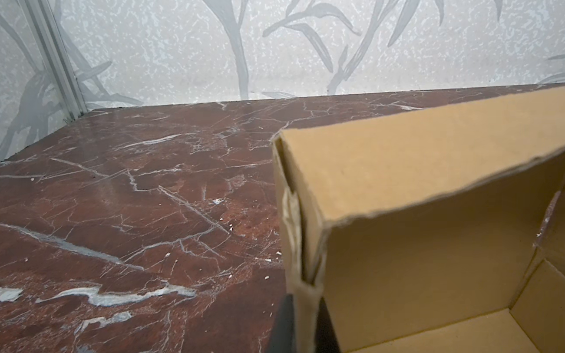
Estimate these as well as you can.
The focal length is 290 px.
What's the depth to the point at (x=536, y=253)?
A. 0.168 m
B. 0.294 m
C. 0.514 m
A
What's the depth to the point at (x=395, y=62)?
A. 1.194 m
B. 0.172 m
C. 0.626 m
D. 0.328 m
C
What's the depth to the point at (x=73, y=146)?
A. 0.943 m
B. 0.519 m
B
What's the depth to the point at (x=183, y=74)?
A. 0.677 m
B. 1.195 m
A
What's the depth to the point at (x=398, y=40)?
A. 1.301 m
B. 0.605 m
B
